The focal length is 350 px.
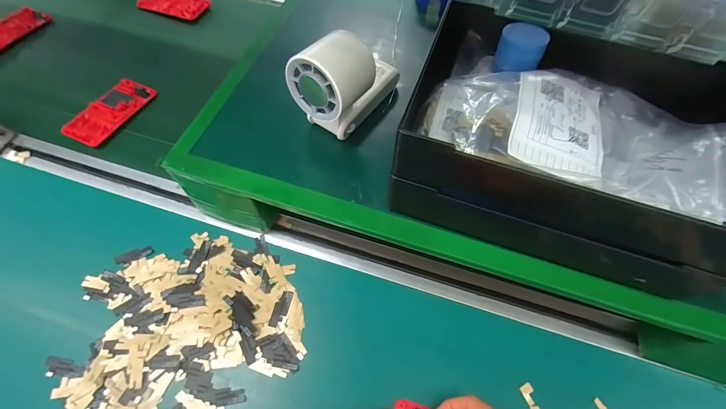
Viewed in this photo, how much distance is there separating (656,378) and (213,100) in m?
0.544

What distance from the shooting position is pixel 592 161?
0.255m

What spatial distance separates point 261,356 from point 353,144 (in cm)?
23.8

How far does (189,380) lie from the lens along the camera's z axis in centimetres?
35.0

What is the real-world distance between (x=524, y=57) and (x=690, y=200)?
16.1 centimetres

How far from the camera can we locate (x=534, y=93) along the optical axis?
271 millimetres

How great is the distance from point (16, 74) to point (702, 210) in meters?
0.829

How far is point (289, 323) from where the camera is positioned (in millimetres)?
378

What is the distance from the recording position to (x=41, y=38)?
1.909 ft

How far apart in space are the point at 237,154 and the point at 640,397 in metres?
0.471

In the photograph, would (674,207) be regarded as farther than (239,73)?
No

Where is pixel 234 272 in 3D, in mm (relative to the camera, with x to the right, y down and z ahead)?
(-146, 77, 402)

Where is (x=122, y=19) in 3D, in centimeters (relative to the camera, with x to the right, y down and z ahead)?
(-42.1, -32.5, 62.2)

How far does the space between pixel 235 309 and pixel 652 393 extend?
43.2 cm

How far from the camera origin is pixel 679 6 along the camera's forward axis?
260 mm

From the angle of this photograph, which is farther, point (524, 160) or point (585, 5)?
point (585, 5)

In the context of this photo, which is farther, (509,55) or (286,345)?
(286,345)

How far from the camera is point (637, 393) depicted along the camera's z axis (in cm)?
35.4

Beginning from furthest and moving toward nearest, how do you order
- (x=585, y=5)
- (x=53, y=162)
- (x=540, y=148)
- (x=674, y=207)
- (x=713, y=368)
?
(x=53, y=162) → (x=713, y=368) → (x=585, y=5) → (x=540, y=148) → (x=674, y=207)

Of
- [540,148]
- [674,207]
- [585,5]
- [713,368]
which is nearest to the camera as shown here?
[674,207]

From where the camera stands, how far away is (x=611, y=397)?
0.355m

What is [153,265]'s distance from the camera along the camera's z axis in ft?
1.314

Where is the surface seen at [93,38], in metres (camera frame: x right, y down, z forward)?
(-0.454, -0.278, 0.597)
